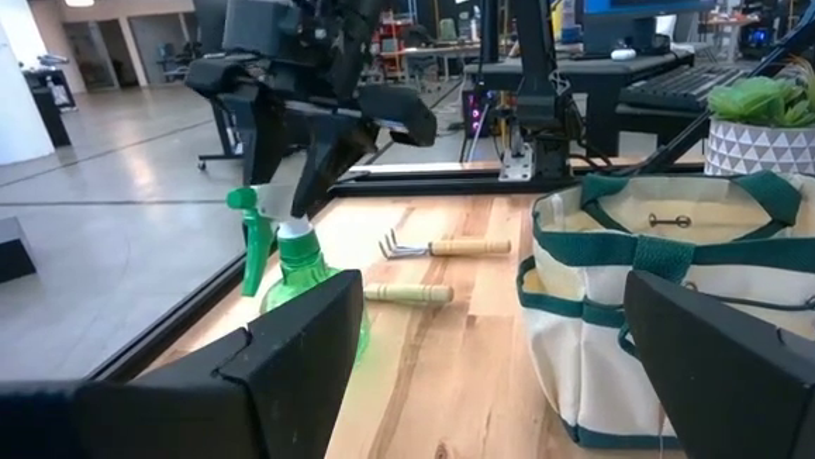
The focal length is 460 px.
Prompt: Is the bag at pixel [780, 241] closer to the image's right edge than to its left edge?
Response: yes

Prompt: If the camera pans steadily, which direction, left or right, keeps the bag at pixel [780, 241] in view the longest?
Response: right

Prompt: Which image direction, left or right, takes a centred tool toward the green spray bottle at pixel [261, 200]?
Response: left

